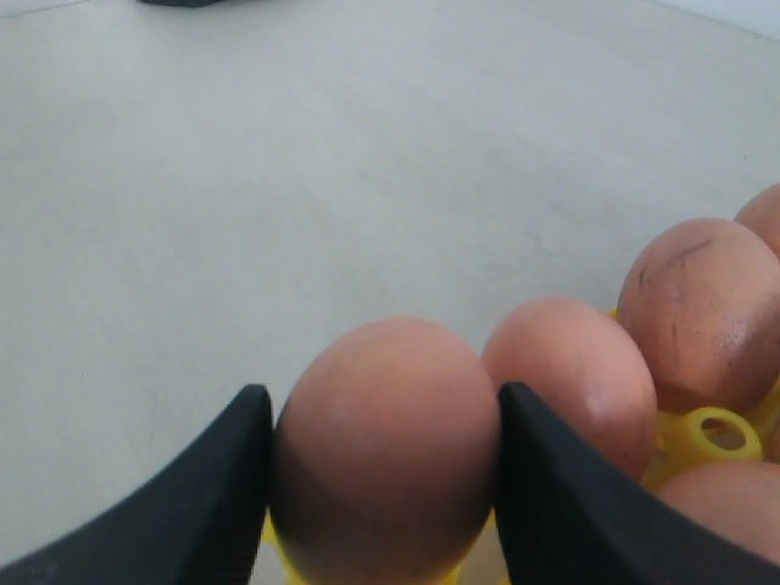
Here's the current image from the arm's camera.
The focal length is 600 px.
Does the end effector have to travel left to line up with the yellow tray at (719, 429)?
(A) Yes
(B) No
(B)
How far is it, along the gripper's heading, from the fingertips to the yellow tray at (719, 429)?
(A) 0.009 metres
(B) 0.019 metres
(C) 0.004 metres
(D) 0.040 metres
(B)
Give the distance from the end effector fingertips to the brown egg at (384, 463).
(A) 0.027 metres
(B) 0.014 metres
(A)
